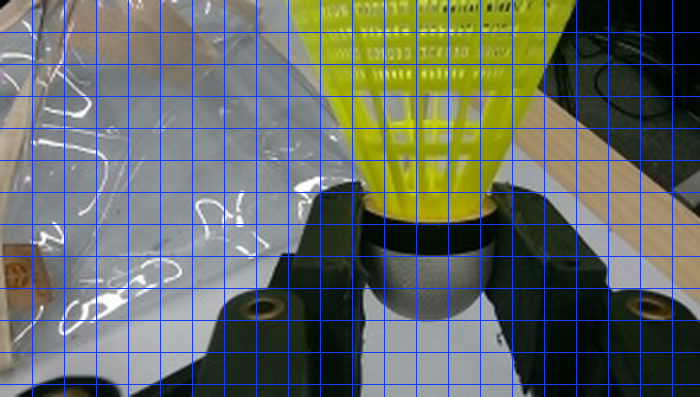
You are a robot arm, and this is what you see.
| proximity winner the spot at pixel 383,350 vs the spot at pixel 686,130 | the spot at pixel 383,350 |
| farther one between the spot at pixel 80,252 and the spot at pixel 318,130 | the spot at pixel 318,130 |
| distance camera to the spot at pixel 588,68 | 1.592 m |
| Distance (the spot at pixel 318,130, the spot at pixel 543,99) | 0.220 m |
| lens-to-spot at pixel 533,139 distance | 0.427 m |
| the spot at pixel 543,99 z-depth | 0.463 m |
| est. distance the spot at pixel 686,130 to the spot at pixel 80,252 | 1.621 m |
